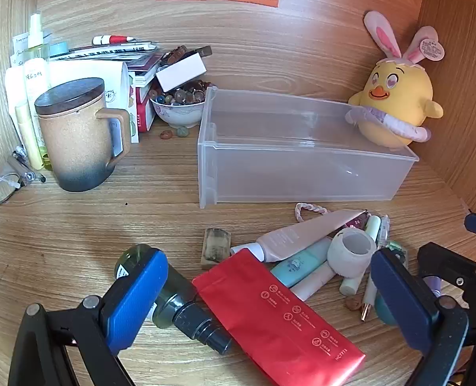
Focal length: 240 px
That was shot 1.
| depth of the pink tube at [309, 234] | 0.22 meters |
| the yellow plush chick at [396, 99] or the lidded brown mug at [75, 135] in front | The lidded brown mug |
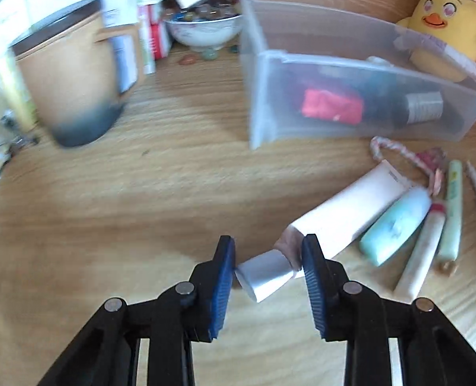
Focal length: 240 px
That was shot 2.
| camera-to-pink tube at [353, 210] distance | 0.14 meters |
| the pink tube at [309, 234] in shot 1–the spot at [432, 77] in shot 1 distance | 0.43 meters |
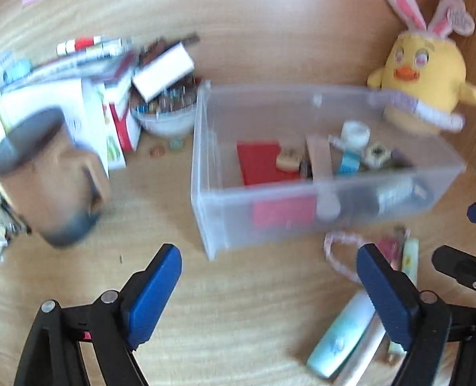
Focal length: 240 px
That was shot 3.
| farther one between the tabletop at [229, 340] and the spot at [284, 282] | The spot at [284, 282] |
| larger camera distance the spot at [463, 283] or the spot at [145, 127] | The spot at [145, 127] |
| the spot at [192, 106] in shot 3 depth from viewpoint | 0.27 meters |
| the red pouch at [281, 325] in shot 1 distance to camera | 0.14 meters |
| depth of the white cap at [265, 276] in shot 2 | 0.11 meters |
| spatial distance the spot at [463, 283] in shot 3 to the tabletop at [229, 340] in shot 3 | 0.16 meters |
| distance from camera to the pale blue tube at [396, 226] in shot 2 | 0.13 meters |
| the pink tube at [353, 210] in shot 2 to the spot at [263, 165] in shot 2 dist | 0.07 meters |
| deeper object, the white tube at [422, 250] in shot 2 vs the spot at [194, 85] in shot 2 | The spot at [194, 85] in shot 2 |
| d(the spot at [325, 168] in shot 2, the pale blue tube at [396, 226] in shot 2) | 0.07 meters |
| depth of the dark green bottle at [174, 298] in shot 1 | 0.14 meters |
